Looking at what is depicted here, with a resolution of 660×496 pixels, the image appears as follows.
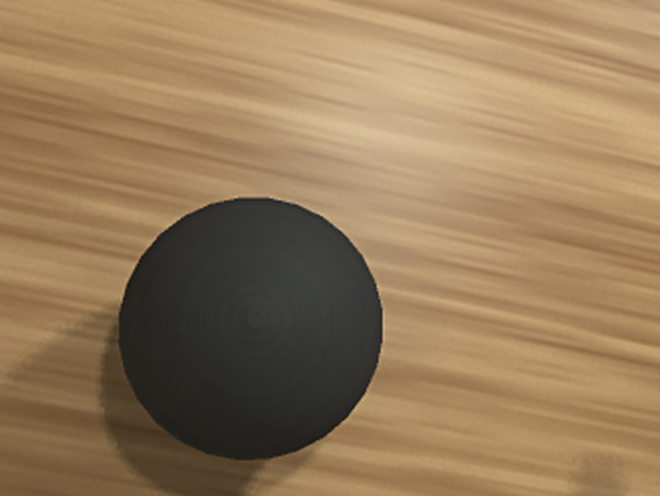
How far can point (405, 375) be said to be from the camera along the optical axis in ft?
0.594

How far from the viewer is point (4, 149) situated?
18.0cm

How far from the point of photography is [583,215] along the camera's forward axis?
0.188m

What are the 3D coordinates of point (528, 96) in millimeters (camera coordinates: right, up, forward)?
(41, 31, 191)

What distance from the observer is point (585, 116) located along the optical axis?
0.191m

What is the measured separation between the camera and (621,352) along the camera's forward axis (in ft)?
0.609

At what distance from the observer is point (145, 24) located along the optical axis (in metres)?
0.185

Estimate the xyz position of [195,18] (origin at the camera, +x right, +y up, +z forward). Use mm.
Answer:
(-26, 45, 186)

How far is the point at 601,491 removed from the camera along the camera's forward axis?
0.596 ft

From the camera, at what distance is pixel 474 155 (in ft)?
0.617

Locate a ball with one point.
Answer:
(250, 328)
